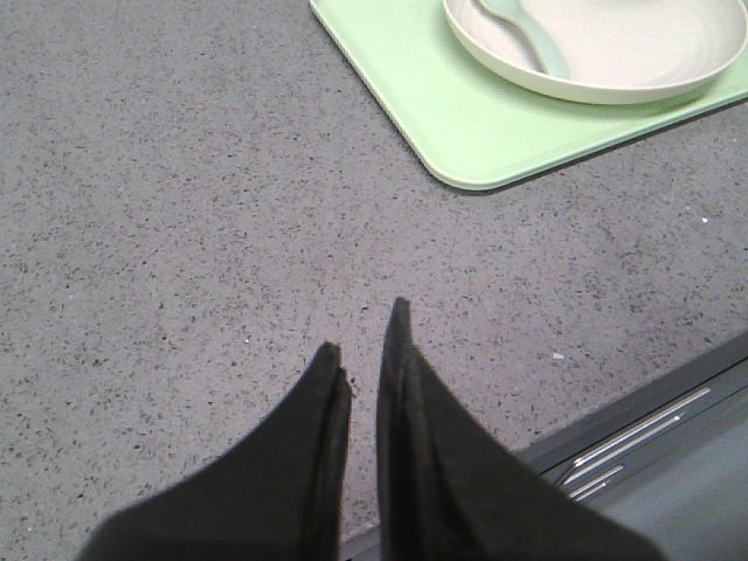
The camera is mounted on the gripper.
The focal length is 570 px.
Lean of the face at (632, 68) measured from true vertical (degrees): 90 deg
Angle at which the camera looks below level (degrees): 56 deg
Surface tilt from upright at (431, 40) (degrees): 90 deg
